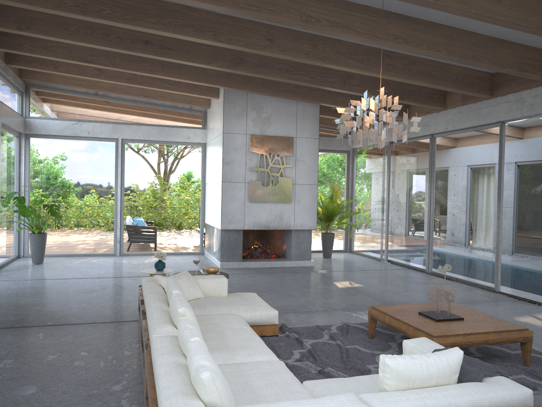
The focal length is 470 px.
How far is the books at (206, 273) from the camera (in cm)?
624.9
